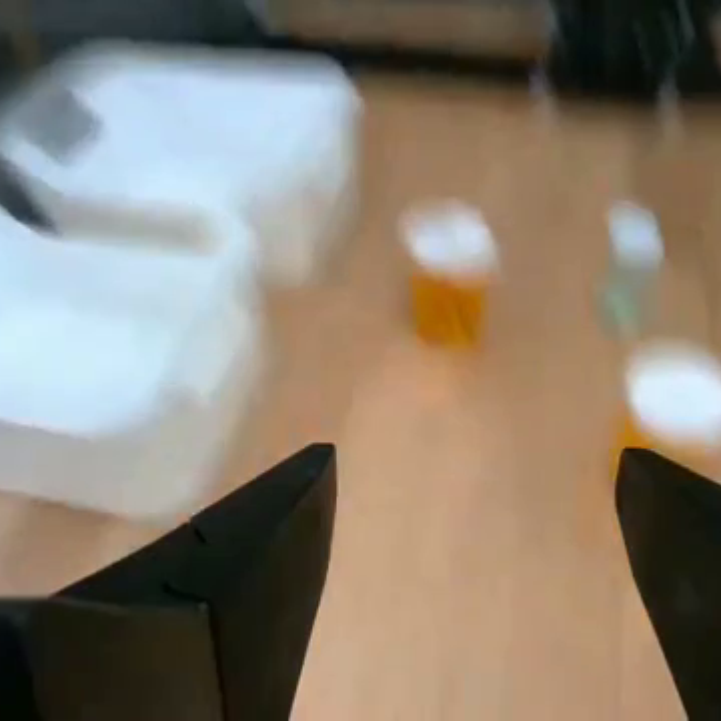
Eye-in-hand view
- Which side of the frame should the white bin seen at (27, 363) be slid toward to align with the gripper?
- right
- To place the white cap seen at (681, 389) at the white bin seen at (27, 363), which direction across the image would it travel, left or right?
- left
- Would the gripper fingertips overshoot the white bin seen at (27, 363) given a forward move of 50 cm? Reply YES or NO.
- YES
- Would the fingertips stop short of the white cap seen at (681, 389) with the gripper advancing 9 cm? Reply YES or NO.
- YES
